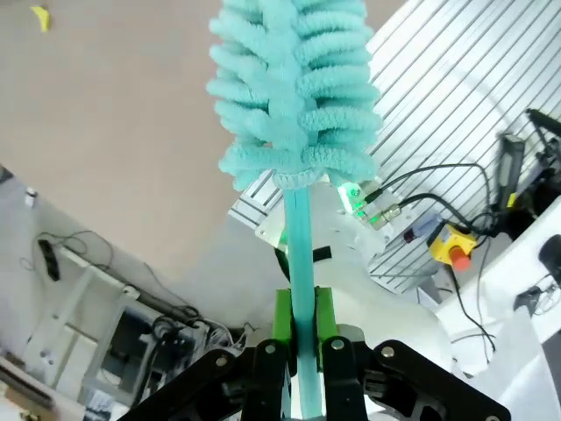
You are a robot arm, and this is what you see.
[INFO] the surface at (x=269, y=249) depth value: 63 inches.
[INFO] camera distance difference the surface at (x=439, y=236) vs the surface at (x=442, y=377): 21 inches.
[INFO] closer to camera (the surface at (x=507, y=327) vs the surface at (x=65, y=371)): The surface at (x=507, y=327).
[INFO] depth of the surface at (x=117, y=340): 68 inches.
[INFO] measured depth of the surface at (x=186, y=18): 12 inches.
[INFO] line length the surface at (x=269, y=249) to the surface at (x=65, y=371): 89 inches.
